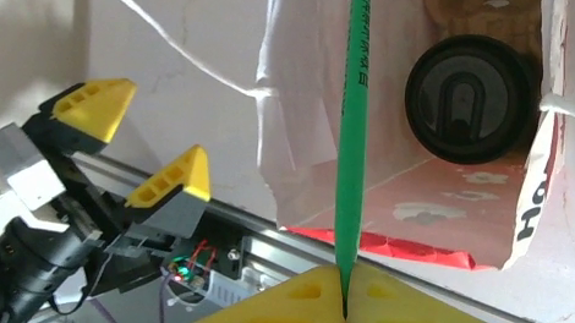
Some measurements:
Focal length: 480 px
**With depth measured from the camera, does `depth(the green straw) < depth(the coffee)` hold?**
Yes

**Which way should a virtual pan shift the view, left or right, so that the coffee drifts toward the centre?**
Right

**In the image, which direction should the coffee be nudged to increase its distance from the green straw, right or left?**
Right

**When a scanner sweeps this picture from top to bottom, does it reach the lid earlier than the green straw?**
No

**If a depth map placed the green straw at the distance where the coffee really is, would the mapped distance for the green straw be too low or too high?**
Too high

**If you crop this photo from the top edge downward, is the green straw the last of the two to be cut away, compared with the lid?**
No

